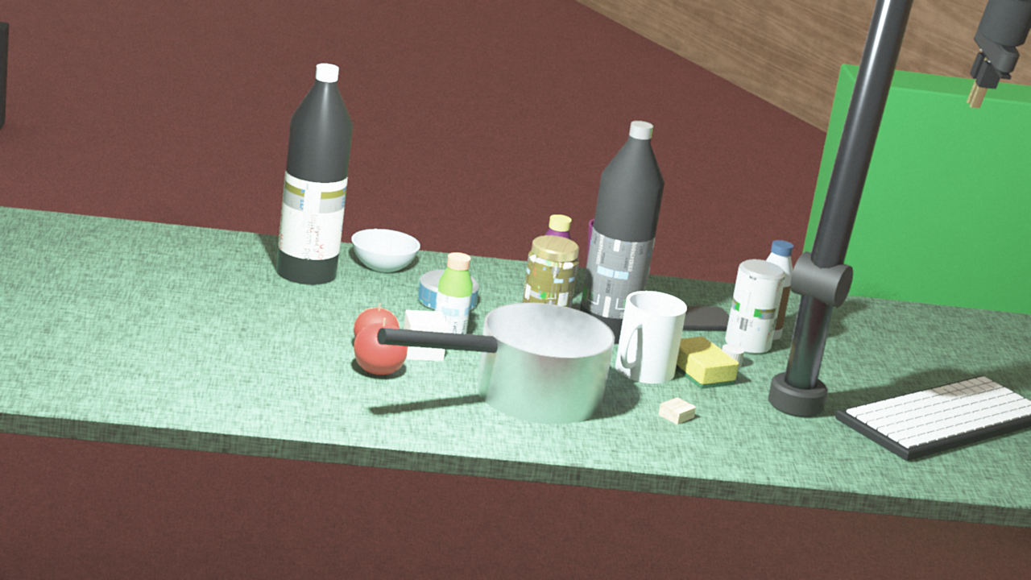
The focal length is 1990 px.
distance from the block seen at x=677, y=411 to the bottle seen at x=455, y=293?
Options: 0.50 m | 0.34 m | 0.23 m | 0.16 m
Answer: 0.34 m
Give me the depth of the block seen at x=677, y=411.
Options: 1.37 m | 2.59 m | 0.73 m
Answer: 2.59 m
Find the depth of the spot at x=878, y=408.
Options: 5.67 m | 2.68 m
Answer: 2.68 m
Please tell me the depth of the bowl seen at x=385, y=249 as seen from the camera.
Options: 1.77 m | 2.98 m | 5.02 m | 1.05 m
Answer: 2.98 m
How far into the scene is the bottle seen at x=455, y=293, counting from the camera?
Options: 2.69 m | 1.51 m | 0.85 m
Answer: 2.69 m
